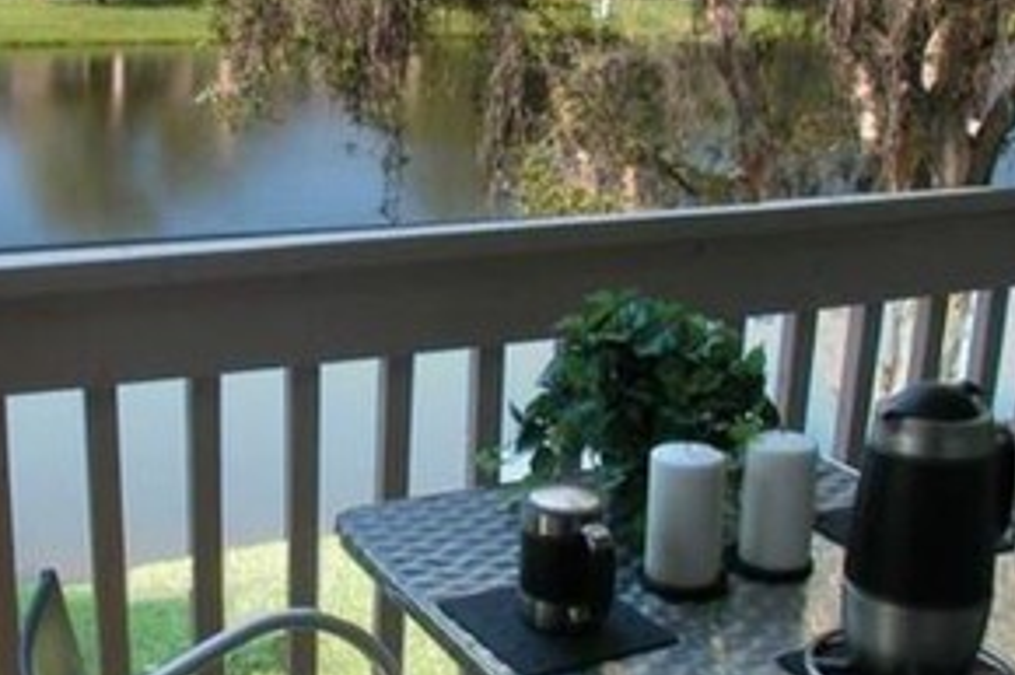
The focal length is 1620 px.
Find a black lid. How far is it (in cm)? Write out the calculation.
Location: (936, 421)
Endpoints: (873, 424), (995, 421)
Size in pixels = sqrt((995 - 873)^2 + (424 - 421)^2) = 122 px
True size: about 12.1 cm
Distance = focal length * true size / size in pixels = 1620 * 12.1 / 122 = 160.7 cm
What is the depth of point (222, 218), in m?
2.38
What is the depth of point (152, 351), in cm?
237.2
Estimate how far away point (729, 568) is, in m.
2.05
